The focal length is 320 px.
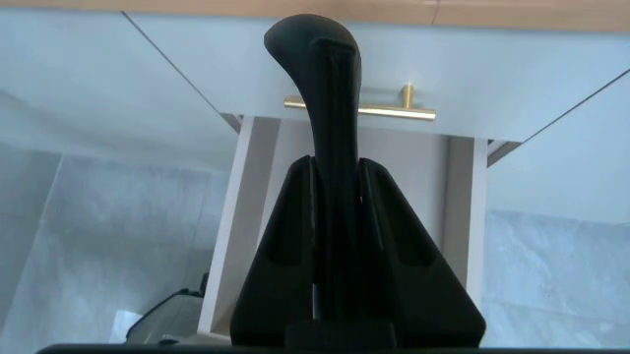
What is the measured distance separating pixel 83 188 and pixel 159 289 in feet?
1.59

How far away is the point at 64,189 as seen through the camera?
115.2 centimetres

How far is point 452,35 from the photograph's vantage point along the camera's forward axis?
25.9cm

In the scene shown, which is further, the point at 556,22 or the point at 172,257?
the point at 172,257

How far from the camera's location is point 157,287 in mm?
1038

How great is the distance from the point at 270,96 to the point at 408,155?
356 millimetres

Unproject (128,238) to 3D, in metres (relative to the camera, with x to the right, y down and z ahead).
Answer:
(-0.635, 0.214, 1.094)

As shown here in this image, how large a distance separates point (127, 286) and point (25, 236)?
38.3 centimetres

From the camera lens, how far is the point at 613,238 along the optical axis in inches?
35.92

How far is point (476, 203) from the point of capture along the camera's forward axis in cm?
48.1

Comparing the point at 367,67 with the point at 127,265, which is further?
the point at 127,265

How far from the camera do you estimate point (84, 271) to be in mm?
1086

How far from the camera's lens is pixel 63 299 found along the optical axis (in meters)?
1.07

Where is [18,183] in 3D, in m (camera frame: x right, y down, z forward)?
(-0.947, 0.022, 1.018)

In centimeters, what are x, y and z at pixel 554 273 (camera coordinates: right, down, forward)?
(68.0, 27.5, 89.2)

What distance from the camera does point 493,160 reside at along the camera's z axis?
55.9cm

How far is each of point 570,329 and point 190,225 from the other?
115.5 cm

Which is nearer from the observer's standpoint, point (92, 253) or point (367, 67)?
point (367, 67)

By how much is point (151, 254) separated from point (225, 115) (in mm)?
800

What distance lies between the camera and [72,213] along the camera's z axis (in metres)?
1.14

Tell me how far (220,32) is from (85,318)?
1.18 metres
